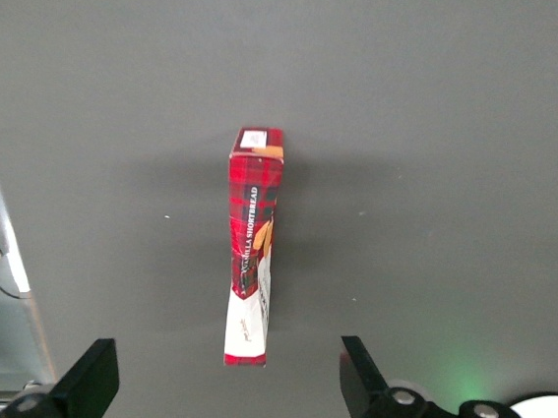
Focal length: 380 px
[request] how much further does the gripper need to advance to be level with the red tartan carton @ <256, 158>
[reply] Roughly 14.5cm ahead of the tips.
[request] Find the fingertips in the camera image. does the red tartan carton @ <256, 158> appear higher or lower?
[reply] The red tartan carton @ <256, 158> is higher in the camera image.
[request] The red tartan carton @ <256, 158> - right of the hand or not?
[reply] Yep.
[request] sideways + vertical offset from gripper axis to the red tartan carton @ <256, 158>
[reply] Move 1.5cm right and 7.5cm up.
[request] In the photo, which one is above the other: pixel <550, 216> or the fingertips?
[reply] In the photo, pixel <550, 216> is above the fingertips.
